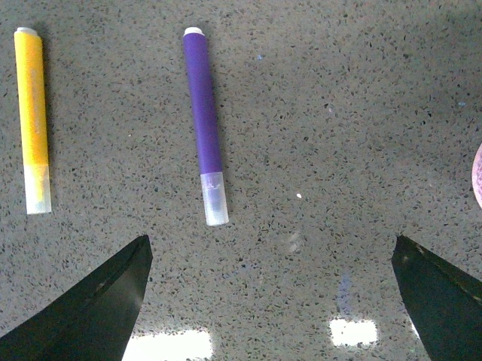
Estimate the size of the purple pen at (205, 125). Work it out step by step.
Actual size: about 13.0 cm
Opposite edges: (193, 27), (218, 224)
Apparent size = sqrt((218 - 193)^2 + (224 - 27)^2) = 199 px
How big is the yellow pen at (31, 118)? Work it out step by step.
Actual size: about 13.1 cm
Opposite edges: (27, 27), (37, 213)
Apparent size = sqrt((37 - 27)^2 + (213 - 27)^2) = 186 px
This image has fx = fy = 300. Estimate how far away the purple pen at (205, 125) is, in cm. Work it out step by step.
Distance = focal length * actual size / apparent size = 300 * 13.0 / 199 = 19.6 cm
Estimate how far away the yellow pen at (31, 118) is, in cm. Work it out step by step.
Distance = focal length * actual size / apparent size = 300 * 13.1 / 186 = 21.1 cm
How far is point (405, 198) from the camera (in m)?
0.193
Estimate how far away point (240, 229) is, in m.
0.206
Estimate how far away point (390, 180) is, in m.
0.194
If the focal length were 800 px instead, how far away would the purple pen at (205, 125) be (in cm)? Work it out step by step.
Distance = focal length * actual size / apparent size = 800 * 13.0 / 199 = 52.3 cm
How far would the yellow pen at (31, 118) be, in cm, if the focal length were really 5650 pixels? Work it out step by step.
Distance = focal length * actual size / apparent size = 5650 * 13.1 / 186 = 397.9 cm
